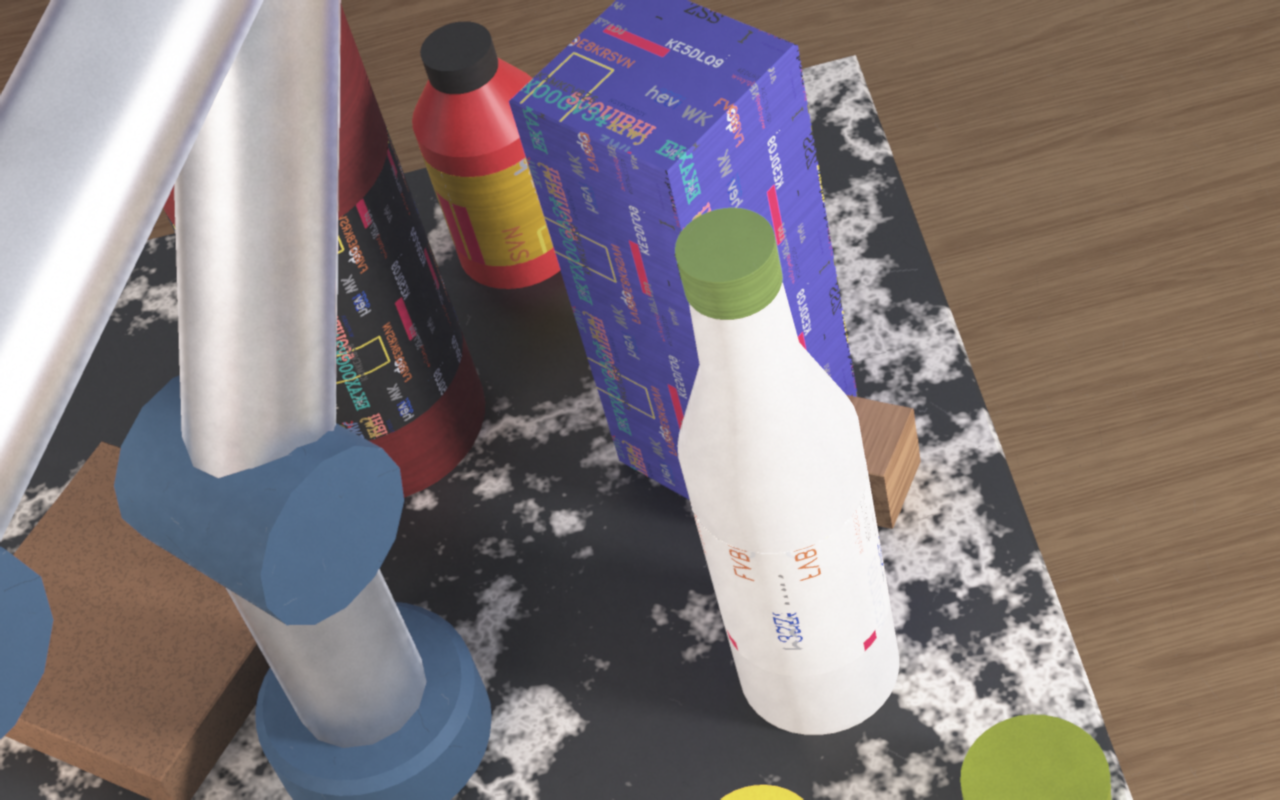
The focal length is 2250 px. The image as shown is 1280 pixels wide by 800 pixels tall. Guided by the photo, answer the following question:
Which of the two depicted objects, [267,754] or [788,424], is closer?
[788,424]

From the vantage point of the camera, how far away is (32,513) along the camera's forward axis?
961 millimetres

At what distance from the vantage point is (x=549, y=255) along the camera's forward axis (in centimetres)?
98.5

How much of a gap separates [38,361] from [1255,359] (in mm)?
1308

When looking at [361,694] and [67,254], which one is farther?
[361,694]

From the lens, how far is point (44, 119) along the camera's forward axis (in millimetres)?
554

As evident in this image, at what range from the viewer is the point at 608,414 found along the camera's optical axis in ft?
2.934

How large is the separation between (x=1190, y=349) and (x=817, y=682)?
99.6 cm

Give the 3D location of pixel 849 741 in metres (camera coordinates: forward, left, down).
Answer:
(0.818, -0.076, 0.124)

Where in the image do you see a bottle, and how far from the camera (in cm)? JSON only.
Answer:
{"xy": [780, 491], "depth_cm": 71.4}

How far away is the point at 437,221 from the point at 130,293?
0.478 feet

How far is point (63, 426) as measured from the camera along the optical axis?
0.990m

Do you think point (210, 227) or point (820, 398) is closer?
point (210, 227)

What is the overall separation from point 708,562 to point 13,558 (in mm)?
306

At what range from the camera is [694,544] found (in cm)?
88.7

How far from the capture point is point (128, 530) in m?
0.911

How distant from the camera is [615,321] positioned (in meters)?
0.831

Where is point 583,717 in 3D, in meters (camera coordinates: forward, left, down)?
(0.845, 0.021, 0.119)
